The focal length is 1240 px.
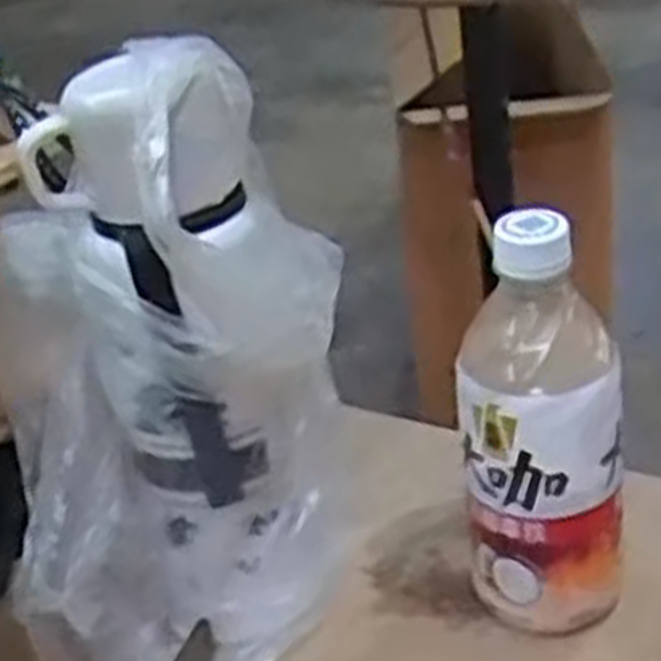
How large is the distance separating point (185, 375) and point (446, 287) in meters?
1.025

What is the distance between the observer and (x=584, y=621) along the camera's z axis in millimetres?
544

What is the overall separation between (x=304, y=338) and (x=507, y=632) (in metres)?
0.164

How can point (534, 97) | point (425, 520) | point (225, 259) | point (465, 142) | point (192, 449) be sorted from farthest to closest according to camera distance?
point (534, 97)
point (465, 142)
point (425, 520)
point (192, 449)
point (225, 259)

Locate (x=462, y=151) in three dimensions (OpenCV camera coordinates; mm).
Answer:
(121, -164, 1128)

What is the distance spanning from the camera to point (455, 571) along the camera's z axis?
59.7 cm

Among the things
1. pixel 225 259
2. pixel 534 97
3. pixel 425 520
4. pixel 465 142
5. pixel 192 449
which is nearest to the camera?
pixel 225 259

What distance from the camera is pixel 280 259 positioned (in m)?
0.497

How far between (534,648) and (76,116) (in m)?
0.295

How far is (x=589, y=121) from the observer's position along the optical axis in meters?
1.339

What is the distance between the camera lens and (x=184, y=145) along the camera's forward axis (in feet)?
1.549

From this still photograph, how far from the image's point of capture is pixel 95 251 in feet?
1.629

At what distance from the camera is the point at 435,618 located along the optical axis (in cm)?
57.1

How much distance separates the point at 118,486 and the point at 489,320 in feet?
0.566

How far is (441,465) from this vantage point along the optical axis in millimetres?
684

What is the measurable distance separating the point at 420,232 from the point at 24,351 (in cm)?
97.7

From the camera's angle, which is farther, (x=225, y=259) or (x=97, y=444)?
(x=97, y=444)

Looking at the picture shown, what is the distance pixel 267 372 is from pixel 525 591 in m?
0.150

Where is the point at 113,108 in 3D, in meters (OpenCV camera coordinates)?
(-0.082, -0.083, 0.466)

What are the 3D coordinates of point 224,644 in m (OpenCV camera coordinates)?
(-0.047, 0.140, 0.569)

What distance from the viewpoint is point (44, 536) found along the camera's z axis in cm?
50.5

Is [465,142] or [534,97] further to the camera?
[534,97]

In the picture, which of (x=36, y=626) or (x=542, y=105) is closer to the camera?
(x=36, y=626)
